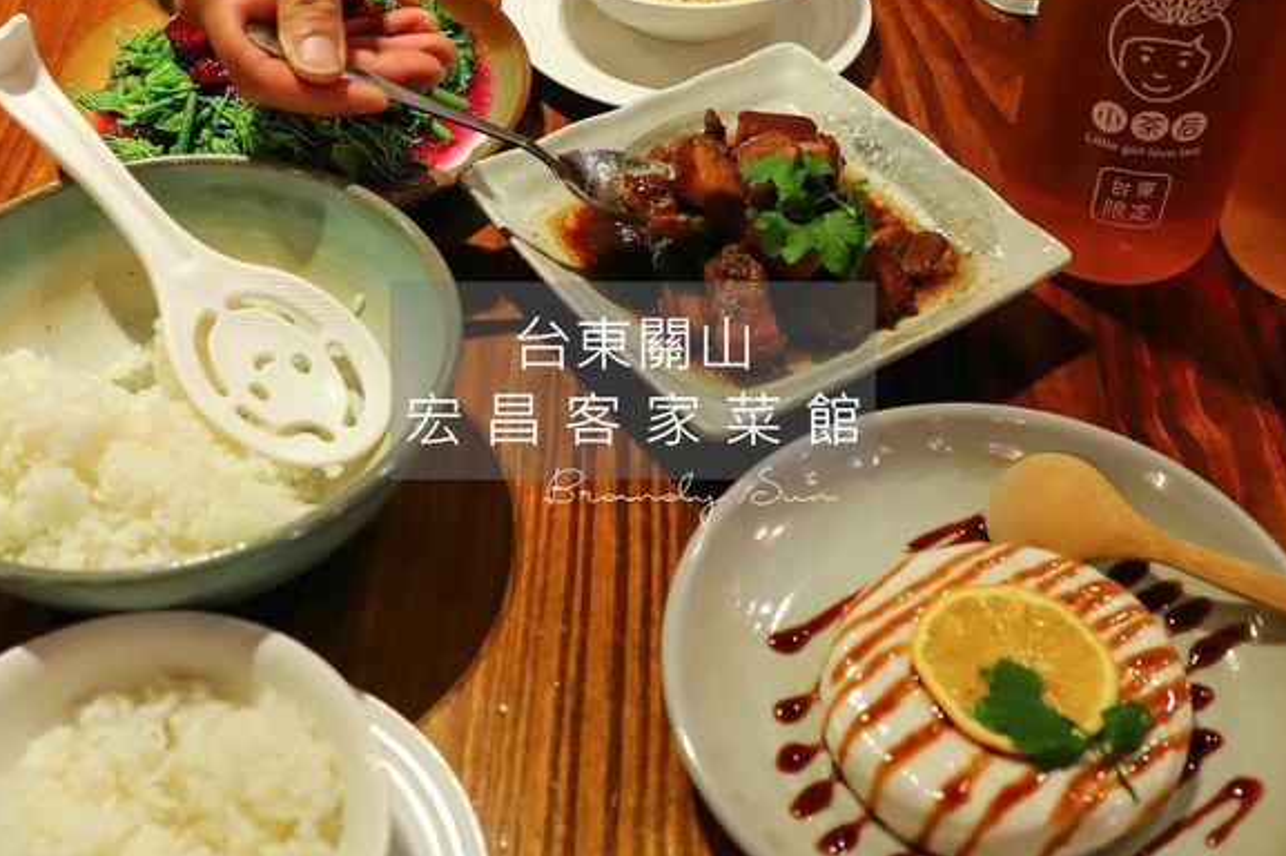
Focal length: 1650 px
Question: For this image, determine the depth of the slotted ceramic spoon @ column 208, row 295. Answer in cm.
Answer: roughly 55.1 cm

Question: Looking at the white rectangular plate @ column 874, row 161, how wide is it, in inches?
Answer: roughly 5.9 in

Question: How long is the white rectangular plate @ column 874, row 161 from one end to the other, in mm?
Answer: roughly 228 mm

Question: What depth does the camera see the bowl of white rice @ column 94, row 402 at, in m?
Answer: roughly 0.508 m

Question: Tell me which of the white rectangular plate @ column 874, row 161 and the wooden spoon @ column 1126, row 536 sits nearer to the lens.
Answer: the wooden spoon

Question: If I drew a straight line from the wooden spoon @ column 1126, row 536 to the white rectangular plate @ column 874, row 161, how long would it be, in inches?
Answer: roughly 7.7 in

